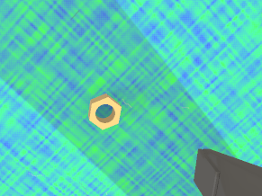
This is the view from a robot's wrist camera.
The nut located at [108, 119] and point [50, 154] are 4.8cm apart.
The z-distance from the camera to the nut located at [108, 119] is 19.8cm.
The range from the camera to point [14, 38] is 17.8cm.
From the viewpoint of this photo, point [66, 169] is 20.7cm away.
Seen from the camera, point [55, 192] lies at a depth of 21.0cm.
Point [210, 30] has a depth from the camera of 20.4cm.
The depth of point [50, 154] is 20.2cm.
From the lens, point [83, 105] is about 19.8cm away.
